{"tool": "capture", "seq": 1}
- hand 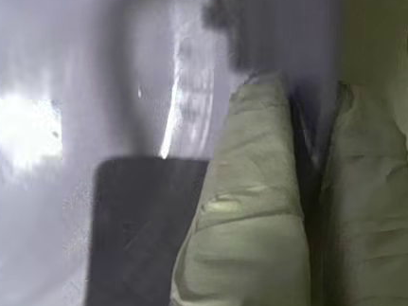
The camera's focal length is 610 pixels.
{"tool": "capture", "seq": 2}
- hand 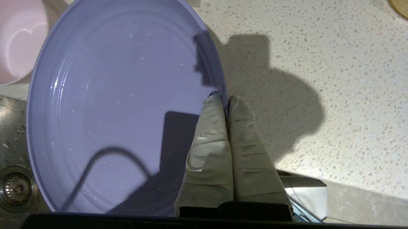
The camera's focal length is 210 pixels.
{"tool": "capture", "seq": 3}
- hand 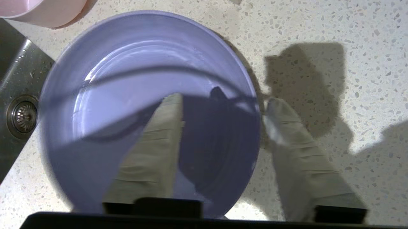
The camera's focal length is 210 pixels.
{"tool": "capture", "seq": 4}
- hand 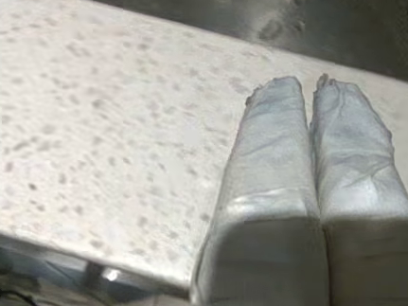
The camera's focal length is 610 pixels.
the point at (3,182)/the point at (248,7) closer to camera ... point at (3,182)
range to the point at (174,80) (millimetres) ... 224
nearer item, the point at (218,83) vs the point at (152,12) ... point at (218,83)
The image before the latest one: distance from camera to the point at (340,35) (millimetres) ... 184
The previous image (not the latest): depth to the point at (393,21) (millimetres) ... 176
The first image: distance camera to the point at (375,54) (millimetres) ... 149
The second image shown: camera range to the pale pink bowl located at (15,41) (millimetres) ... 283
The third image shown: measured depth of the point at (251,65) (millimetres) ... 198
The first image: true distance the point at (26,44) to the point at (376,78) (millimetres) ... 88
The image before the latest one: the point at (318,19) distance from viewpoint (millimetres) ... 189
